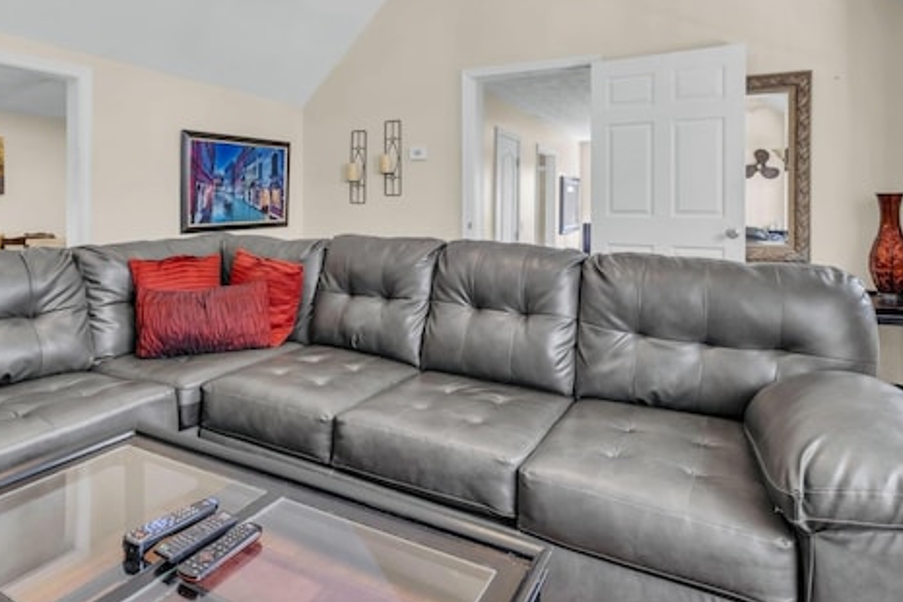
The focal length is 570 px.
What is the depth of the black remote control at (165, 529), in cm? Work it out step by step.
Edge pixels: (124, 554), (215, 497)
Actual span across the view ~ 21.9 cm
Span in pixels = sqrt((215 - 124)**2 + (554 - 497)**2) = 107 px
Distance from the camera = focal length * actual span / span in pixels = 570 * 21.9 / 107 = 116.7 cm
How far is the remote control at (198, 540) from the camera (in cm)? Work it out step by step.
Edge pixels: (159, 559), (229, 514)
Actual span across the view ~ 16.5 cm
Span in pixels = sqrt((229 - 159)**2 + (559 - 514)**2) = 83 px
Distance from the camera = focal length * actual span / span in pixels = 570 * 16.5 / 83 = 113.3 cm
